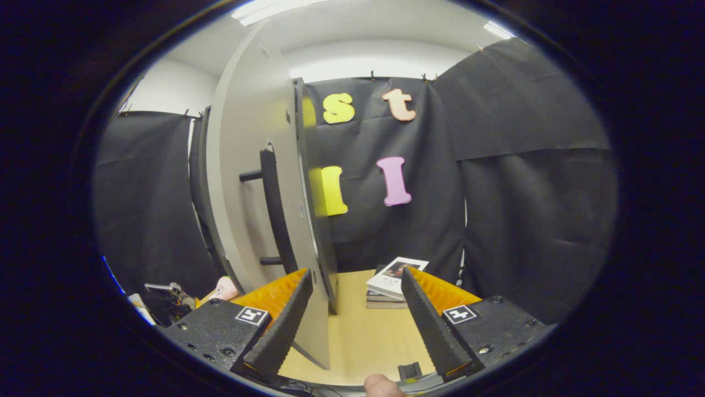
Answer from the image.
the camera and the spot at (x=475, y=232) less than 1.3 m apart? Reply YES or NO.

YES

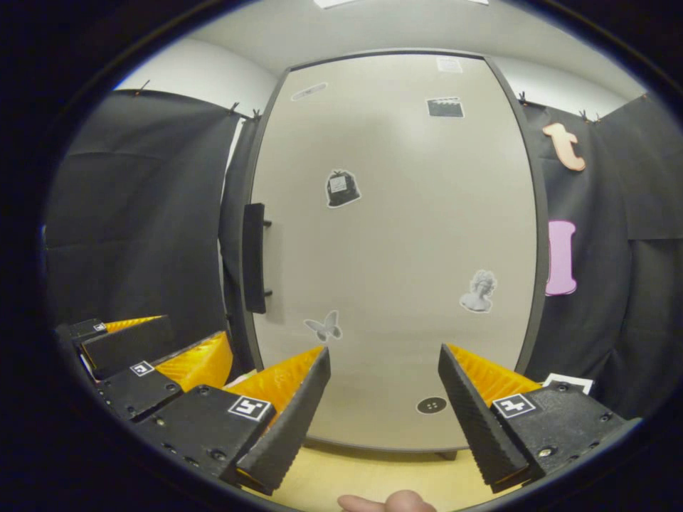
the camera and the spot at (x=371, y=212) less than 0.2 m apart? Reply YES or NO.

NO

